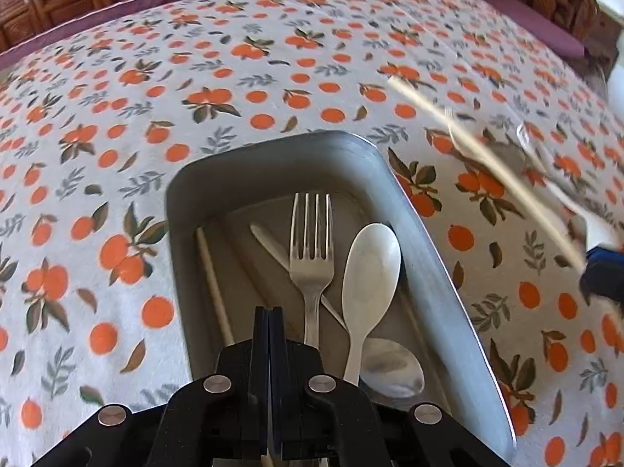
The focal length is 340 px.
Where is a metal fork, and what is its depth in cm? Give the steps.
Location: (310, 262)
Opposite edges: (289, 271), (334, 269)
Span in pixels = √((334 − 289)² + (271 − 269)²) = 45 px
Physical span ≈ 2.6 cm
Depth = focal length × physical span ÷ span in pixels = 340 × 2.6 ÷ 45 = 19.6 cm
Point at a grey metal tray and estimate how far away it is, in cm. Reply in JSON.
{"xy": [228, 190], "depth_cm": 20.9}
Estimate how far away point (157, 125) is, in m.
0.291
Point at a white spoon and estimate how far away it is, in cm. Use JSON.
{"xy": [371, 277], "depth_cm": 17.9}
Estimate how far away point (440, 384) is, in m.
0.158
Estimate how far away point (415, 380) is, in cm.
15.4
